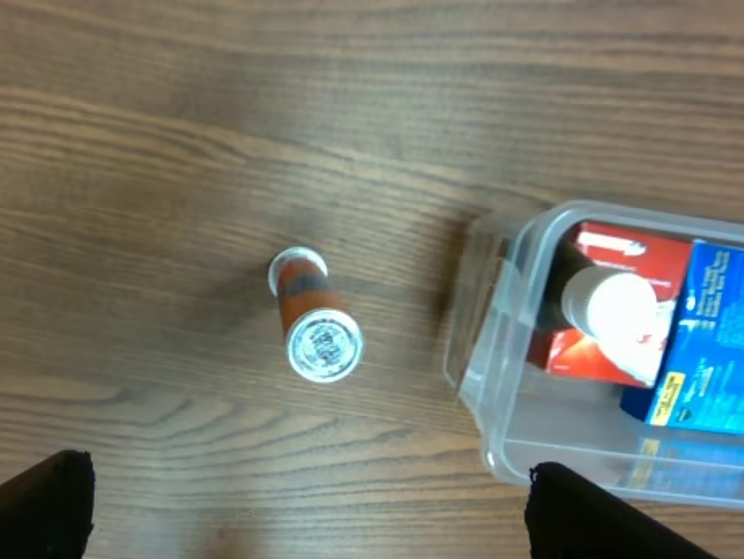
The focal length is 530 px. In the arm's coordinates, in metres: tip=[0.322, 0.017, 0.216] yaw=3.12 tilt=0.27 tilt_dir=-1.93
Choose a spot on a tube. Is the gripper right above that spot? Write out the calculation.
Tube: at (314, 314)
Where the gripper would land: (282, 341)
Error right in the image ~ 0.011 m
Error up in the image ~ 0.009 m
Image right, in the arm's axes = (cos(yaw), sin(yaw)) = (cos(3.12), sin(3.12)) = (-1.000, 0.022)
Image up, in the arm's axes = (-sin(yaw), cos(yaw)) = (-0.022, -1.000)
Move = error right * image right + error up * image up = 0.011 * (-1.000, 0.022) + 0.009 * (-0.022, -1.000) = (-0.011, -0.009) m
Goal = tip + move = (0.322, 0.017) + (-0.011, -0.009) = (0.311, 0.008) m
Length of the move = sqrt((-0.011)**2 + (-0.009)**2) = 0.014 m
Lined up (within 0.02 m)? 0.014 < 0.02, so yes
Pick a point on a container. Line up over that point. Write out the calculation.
Container: at (486, 351)
Where the gripper would land: (282, 341)
Error right in the image ~ 0.105 m
Error up in the image ~ -0.028 m
Image right, in the arm's axes = (cos(yaw), sin(yaw)) = (cos(3.12), sin(3.12)) = (-1.000, 0.022)
Image up, in the arm's axes = (-sin(yaw), cos(yaw)) = (-0.022, -1.000)
Move = error right * image right + error up * image up = 0.105 * (-1.000, 0.022) + (-0.028) * (-0.022, -1.000) = (-0.104, 0.030) m
Goal = tip + move = (0.322, 0.017) + (-0.104, 0.030) = (0.218, 0.047) m
Length of the move = sqrt((-0.104)**2 + 0.030**2) = 0.108 m
Lined up to begin with (within 0.02 m)? 0.108 >= 0.02, so no
